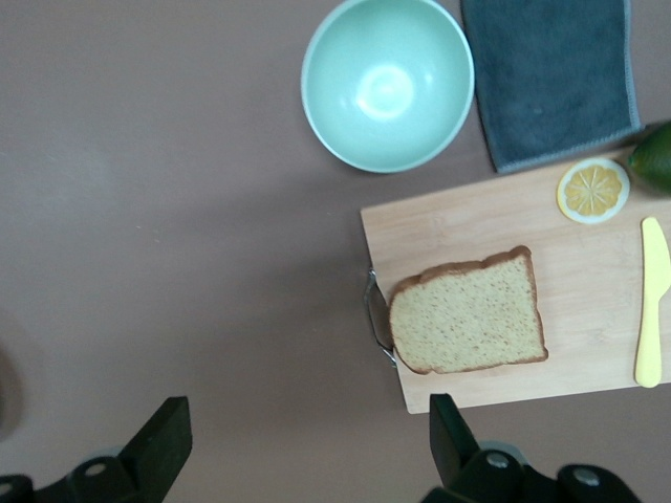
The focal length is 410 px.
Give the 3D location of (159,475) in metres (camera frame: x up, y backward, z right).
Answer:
(-0.068, -0.123, -0.054)

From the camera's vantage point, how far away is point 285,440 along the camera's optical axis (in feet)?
1.624

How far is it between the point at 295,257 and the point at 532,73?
275 mm

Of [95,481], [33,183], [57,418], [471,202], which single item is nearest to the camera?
[95,481]

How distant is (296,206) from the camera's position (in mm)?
409

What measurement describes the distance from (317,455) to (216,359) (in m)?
0.171

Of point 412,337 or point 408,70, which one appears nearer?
point 408,70

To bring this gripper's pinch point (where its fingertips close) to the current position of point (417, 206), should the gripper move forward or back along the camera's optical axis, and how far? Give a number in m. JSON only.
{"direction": "forward", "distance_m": 0.219}

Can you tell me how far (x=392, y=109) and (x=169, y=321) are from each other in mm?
337

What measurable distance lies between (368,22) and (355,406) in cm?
39.0

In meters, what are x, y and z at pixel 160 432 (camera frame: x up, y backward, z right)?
(-0.055, -0.124, -0.054)

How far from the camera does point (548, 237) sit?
375mm

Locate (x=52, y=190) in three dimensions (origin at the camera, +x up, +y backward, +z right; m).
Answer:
(0.069, -0.438, -0.311)

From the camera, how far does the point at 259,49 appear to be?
0.369 m

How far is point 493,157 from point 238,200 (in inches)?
9.78

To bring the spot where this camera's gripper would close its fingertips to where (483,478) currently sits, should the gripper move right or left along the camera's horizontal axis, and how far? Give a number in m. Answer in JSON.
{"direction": "right", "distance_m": 0.046}

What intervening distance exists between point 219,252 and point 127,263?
112 mm

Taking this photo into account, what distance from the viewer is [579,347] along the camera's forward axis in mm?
402

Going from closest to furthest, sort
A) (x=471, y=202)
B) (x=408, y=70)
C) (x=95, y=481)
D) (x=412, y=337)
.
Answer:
(x=95, y=481), (x=408, y=70), (x=471, y=202), (x=412, y=337)

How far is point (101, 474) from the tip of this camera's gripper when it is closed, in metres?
0.080

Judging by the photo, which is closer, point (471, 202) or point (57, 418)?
point (471, 202)

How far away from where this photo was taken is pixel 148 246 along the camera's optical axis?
1.453 feet

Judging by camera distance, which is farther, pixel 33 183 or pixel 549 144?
pixel 33 183

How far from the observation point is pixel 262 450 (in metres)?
0.504

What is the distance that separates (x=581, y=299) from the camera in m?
0.388

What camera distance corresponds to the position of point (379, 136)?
1.186 ft

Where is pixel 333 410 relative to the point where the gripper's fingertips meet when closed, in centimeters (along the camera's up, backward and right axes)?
(-12.4, -30.9, 0.6)
